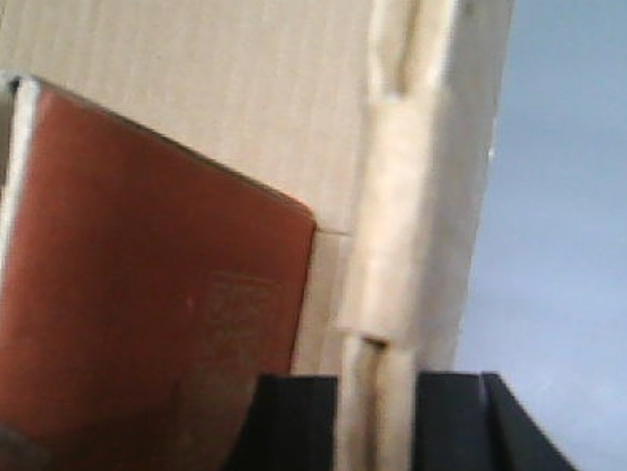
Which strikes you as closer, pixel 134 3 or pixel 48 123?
pixel 48 123

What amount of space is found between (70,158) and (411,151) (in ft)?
0.25

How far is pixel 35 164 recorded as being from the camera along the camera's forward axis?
144 millimetres

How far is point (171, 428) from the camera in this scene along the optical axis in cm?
19.9

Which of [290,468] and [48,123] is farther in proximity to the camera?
[48,123]

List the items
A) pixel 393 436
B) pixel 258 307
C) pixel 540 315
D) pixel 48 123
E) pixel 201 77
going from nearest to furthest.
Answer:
pixel 393 436, pixel 48 123, pixel 258 307, pixel 201 77, pixel 540 315

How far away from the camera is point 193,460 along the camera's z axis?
21.4cm

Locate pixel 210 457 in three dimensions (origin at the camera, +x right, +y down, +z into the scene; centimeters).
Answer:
(-2.8, 6.1, 22.1)

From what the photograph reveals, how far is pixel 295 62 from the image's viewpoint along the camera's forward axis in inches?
10.48

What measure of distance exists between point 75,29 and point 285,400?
9.00 inches

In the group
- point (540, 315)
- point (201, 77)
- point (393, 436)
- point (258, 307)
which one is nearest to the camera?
point (393, 436)

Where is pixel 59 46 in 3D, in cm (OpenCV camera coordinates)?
(-9.1, -6.8, 29.2)

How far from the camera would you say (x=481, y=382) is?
104 mm

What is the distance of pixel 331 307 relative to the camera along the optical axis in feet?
0.85

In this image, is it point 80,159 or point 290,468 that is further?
point 80,159

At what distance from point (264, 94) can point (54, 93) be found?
0.13m

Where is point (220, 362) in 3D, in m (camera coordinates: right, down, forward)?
(-0.025, 0.034, 0.214)

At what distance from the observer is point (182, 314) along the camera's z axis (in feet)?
0.61

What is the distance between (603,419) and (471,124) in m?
0.97

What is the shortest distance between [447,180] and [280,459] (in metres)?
0.04

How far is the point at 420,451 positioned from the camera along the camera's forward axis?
90mm

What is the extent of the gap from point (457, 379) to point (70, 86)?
0.744 ft

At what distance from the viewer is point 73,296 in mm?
151
